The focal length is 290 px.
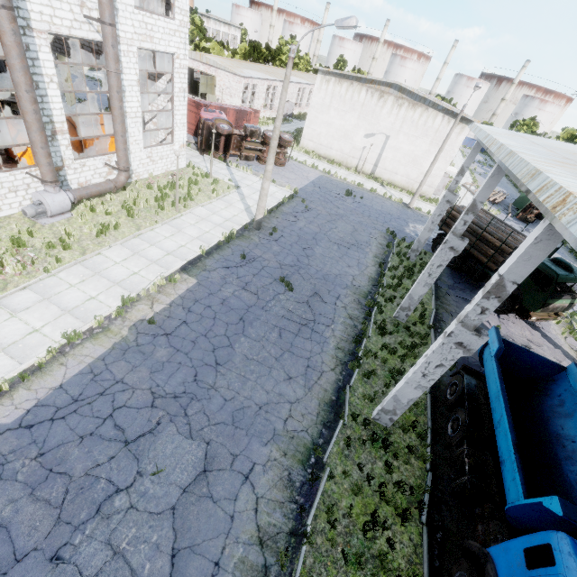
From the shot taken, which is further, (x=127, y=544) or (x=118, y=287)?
(x=118, y=287)

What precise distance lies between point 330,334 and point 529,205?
1422 inches

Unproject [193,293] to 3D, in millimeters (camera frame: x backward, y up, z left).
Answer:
(-12336, -212, 4067)

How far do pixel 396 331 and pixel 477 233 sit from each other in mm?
9855

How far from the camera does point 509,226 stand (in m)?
19.1

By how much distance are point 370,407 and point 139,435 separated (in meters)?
7.39

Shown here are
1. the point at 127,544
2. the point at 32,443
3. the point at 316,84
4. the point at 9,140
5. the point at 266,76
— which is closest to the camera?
the point at 127,544

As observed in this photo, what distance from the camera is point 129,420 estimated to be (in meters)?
8.01

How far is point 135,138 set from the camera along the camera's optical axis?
17359 millimetres

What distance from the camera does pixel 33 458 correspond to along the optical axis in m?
6.90

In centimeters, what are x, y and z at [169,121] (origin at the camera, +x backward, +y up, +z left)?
(-2016, 1168, 828)

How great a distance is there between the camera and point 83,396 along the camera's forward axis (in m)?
8.21

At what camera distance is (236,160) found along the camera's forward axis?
26172 mm

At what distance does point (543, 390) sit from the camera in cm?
1003

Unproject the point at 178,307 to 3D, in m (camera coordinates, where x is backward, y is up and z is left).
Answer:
(-11.51, -0.77, 4.37)

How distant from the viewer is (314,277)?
1547 centimetres

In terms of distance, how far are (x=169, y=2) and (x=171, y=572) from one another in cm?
2483

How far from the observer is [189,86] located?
141 feet

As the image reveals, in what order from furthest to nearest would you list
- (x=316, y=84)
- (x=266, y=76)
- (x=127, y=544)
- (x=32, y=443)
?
1. (x=266, y=76)
2. (x=316, y=84)
3. (x=32, y=443)
4. (x=127, y=544)

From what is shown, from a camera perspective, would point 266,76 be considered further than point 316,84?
Yes

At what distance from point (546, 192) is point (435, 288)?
1441cm

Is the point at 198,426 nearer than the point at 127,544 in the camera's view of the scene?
No

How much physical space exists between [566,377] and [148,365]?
45.8 ft
